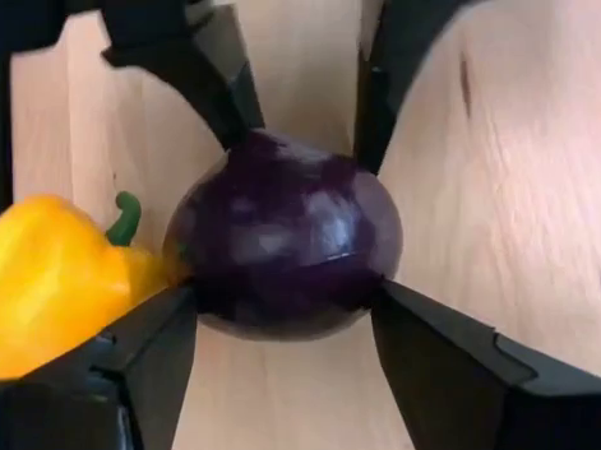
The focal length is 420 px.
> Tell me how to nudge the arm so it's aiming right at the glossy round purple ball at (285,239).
Jog 0.1 inches to the left and 1.0 inches up.
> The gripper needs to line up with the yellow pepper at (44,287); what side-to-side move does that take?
My estimate is 2.7 inches to the left.
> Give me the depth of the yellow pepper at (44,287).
4.7 inches, roughly.
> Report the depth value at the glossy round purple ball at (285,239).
Somewhere near 3.1 inches.
